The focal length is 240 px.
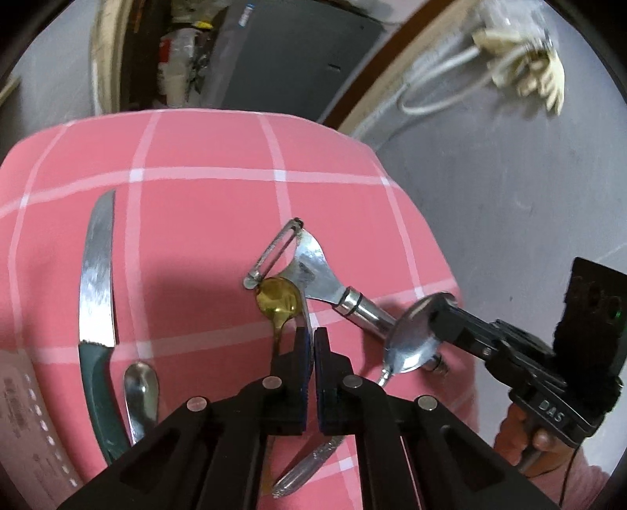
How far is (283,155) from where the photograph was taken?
168mm

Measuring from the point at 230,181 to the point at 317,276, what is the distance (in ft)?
0.273

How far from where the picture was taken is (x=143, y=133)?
12.4 cm

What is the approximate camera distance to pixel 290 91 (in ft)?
2.557

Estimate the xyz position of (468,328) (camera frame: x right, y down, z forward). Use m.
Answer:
(0.091, 0.032, 0.114)

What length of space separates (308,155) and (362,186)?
5.1cm

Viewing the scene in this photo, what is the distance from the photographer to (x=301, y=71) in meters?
0.690

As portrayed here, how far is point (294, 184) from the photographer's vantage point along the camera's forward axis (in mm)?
164

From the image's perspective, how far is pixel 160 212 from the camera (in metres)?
0.117

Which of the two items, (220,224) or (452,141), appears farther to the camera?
(452,141)

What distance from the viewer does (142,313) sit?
103mm

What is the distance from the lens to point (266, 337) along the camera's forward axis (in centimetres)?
13.0

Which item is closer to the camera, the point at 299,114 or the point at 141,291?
the point at 141,291

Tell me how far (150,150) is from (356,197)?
159 millimetres

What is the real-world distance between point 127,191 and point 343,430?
161 millimetres

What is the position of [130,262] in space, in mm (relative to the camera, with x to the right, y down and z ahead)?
(-97, -6, 104)

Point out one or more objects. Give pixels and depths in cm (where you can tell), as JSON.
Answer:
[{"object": "pink checked cloth", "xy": [204, 149], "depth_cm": 14.1}, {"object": "fork", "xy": [314, 457], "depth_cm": 11.3}, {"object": "gold spoon", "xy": [278, 300], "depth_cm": 13.5}, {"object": "silver spoon", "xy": [415, 334], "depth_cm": 12.5}, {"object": "green-handled knife", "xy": [96, 275]}, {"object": "peeler", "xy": [314, 275], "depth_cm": 15.0}]

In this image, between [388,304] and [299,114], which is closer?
[388,304]
